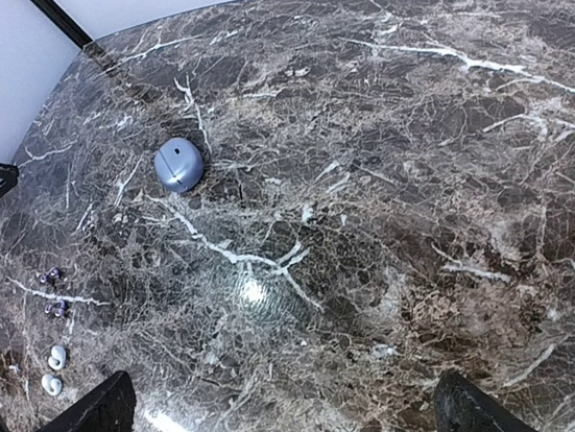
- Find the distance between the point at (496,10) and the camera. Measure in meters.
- About 0.295 meters
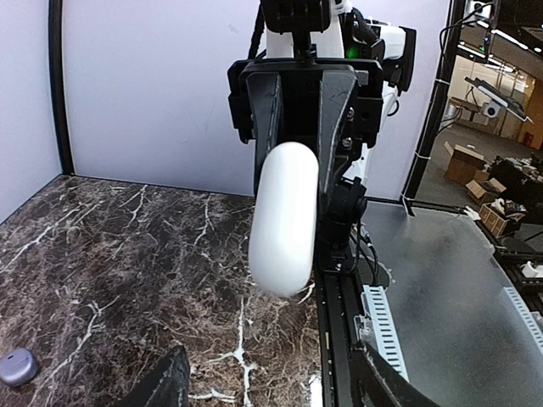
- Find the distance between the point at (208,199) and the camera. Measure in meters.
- About 0.679 meters
